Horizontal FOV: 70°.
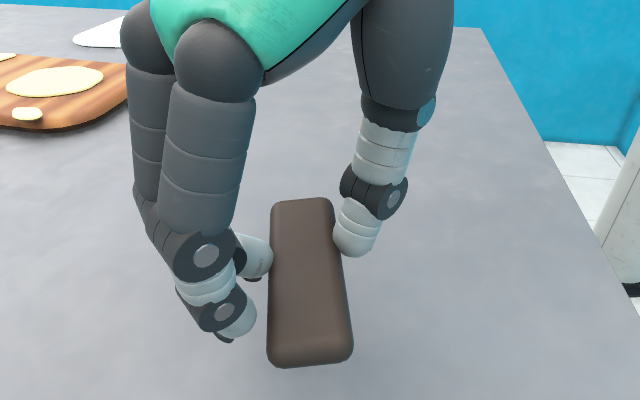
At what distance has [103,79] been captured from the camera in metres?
0.536

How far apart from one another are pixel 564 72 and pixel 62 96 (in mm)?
1959

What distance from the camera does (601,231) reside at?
2.923ft

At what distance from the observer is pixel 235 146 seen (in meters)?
0.124

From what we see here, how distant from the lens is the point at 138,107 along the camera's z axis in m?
0.139

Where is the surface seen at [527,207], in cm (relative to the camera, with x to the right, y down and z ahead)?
(16.8, 0.6, 36.8)

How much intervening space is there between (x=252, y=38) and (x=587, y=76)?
2.162 meters

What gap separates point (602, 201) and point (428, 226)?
65.12 inches

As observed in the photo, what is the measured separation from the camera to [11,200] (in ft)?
1.201

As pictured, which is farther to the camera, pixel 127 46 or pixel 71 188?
pixel 71 188

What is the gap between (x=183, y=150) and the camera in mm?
123

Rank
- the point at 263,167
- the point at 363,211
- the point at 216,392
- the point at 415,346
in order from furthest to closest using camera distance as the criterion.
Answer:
the point at 263,167 > the point at 415,346 > the point at 216,392 > the point at 363,211

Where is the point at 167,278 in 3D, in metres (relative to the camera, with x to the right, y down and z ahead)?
(-0.100, 0.051, 0.297)

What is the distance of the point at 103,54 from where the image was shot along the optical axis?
26.43 inches

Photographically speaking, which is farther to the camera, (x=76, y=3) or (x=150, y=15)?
(x=76, y=3)

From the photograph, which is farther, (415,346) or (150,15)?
(415,346)

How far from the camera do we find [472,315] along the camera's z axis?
0.903 ft

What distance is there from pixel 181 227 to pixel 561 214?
12.82 inches

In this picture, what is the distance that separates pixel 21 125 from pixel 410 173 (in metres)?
0.383

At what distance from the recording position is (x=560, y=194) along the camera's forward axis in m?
0.384

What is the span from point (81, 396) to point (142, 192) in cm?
13.6

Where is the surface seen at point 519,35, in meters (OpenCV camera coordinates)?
(0.807, -0.666, 1.843)

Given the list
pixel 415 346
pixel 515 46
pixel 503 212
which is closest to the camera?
pixel 415 346
